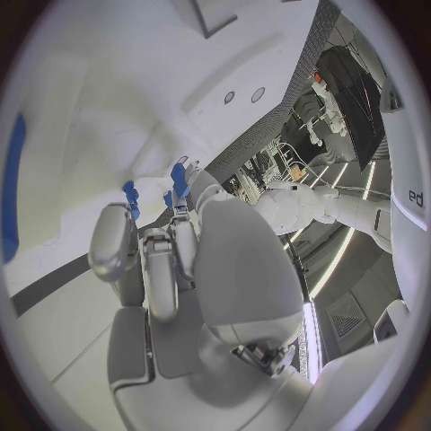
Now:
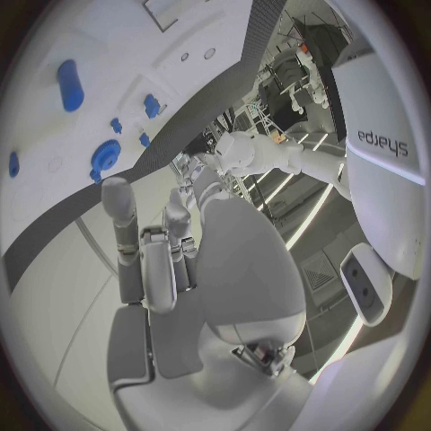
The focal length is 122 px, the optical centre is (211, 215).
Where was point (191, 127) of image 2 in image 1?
[220, 177]
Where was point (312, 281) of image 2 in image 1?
[339, 327]
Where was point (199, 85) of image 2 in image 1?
[237, 135]
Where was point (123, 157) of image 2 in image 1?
[143, 217]
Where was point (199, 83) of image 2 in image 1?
[238, 132]
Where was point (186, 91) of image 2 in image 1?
[222, 142]
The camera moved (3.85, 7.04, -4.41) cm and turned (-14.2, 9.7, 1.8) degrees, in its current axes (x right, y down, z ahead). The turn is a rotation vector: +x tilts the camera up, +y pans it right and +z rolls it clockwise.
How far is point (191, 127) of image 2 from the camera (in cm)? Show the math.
Same point in image 1: (220, 177)
Lens distortion: too large to triangulate
Depth by eye ≈ 47.6 cm
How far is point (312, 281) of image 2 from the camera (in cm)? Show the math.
Same point in image 1: (339, 327)
Lens distortion: too large to triangulate
Depth by eye ≈ 179.6 cm
